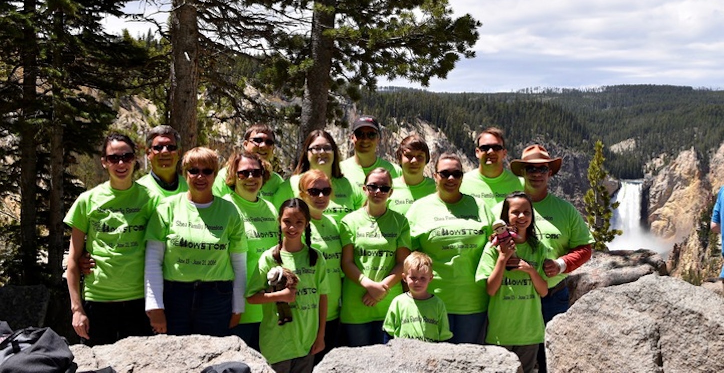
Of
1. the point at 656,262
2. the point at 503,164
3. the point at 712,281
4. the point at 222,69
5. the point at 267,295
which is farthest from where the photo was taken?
the point at 222,69

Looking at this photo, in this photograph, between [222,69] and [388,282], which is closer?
[388,282]

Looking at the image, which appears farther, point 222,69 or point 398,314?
point 222,69

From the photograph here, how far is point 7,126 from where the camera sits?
9125mm

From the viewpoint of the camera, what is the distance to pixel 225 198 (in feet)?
14.5

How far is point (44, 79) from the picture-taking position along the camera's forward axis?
35.9 ft

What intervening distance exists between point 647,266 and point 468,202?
4359 millimetres

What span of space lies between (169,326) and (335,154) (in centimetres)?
182

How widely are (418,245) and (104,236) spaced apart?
2123 millimetres

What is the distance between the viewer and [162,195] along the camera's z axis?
173 inches

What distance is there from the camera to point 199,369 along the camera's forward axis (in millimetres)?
3486

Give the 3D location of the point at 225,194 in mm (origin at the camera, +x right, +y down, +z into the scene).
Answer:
(-994, 58, 4531)

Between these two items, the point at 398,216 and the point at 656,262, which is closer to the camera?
the point at 398,216

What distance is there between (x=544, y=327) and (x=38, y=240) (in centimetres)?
890

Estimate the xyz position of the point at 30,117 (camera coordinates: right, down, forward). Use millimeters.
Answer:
(-4984, -1037, 9367)

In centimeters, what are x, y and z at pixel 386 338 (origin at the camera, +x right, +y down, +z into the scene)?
(17, 104, 429)

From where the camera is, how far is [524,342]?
4.32 metres

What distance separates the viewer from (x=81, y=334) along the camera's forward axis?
13.5 ft

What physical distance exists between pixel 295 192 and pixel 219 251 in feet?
3.23

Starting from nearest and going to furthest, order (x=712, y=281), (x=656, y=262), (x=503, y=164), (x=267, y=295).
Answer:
(x=267, y=295) < (x=503, y=164) < (x=656, y=262) < (x=712, y=281)

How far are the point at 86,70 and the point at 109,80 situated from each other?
76 centimetres

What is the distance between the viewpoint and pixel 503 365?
3.40m

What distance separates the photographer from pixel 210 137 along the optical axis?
1684 cm
